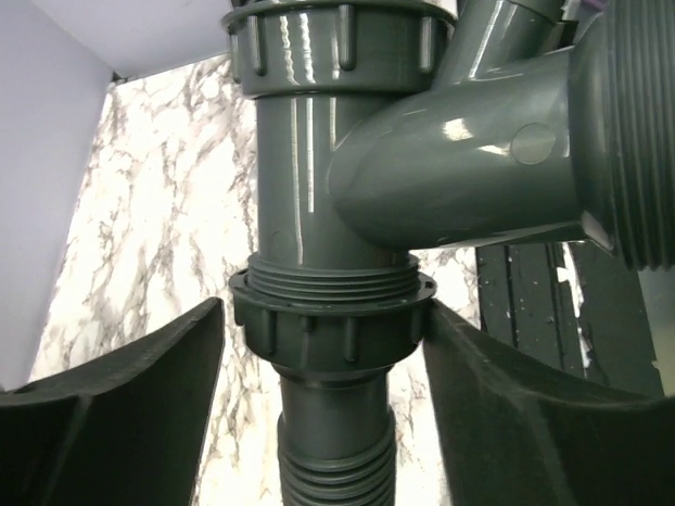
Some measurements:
far object the point at (421, 140) vs the point at (182, 167) - the point at (182, 167)
larger camera distance the point at (246, 467) or the point at (429, 99) - the point at (246, 467)
viewer distance to the point at (24, 19) - 74.7 cm
the point at (525, 205) vs the point at (306, 214) nearer - the point at (525, 205)
distance between the point at (421, 140) and the point at (525, 205) - 2.9 cm
